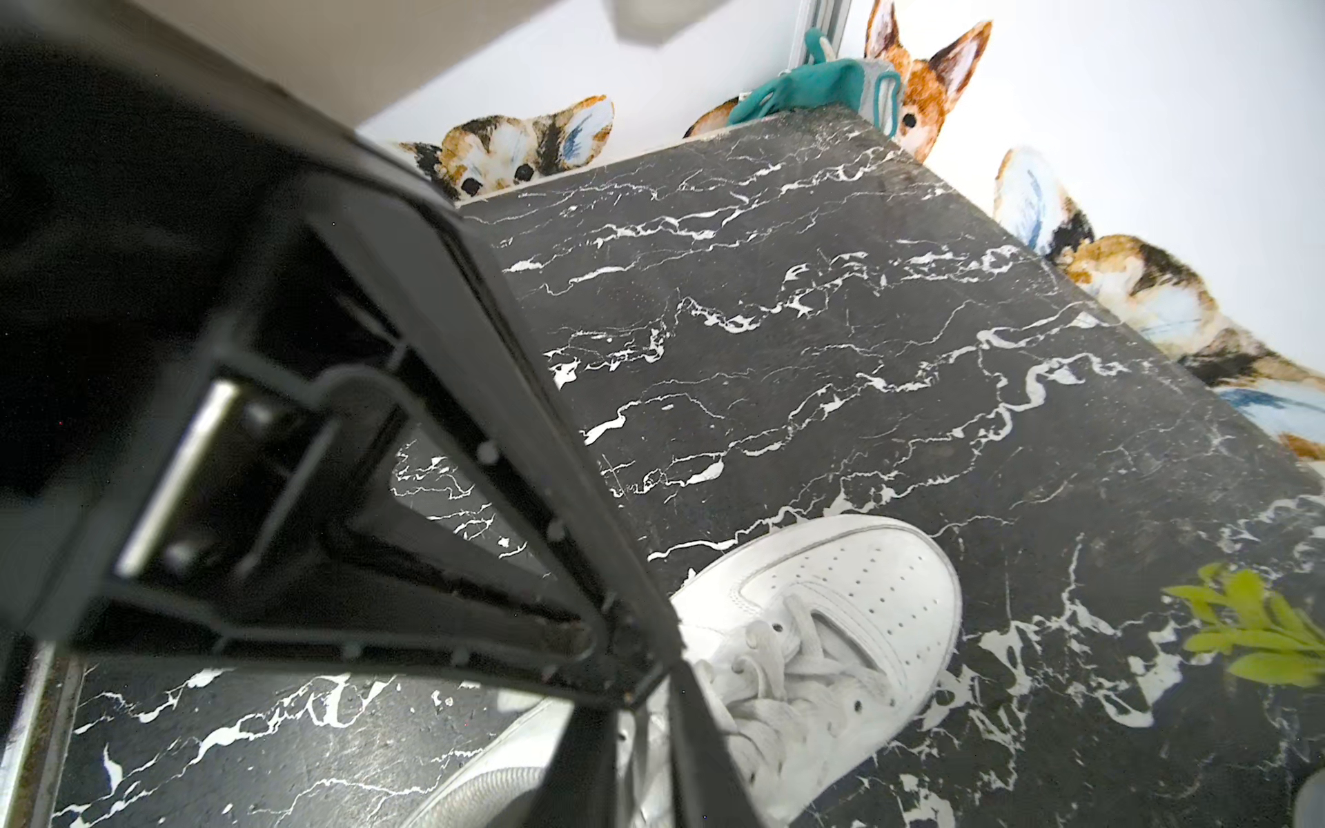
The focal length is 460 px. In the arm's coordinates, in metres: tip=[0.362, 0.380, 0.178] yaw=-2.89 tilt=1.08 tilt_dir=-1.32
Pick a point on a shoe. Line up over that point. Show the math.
Shoe: at (821, 616)
Spot straight below the gripper: (646, 683)
Offset right in the image ≈ 0.071 m
Offset up in the image ≈ 0.035 m
Image right, in the arm's axes = (cos(yaw), sin(yaw)) = (cos(-2.89), sin(-2.89)) = (-0.969, -0.249)
Image up, in the arm's axes = (-sin(yaw), cos(yaw)) = (0.249, -0.969)
Move = offset right × image right + offset up × image up = 0.071 × (-0.969, -0.249) + 0.035 × (0.249, -0.969) = (-0.060, -0.052) m
Goal = tip + move = (0.362, 0.380) + (-0.060, -0.052) = (0.302, 0.328) m
Distance to move = √((-0.060)² + (-0.052)²) = 0.079 m
Lined up before the move (within 0.02 m)? 0.079 ≥ 0.02, so no
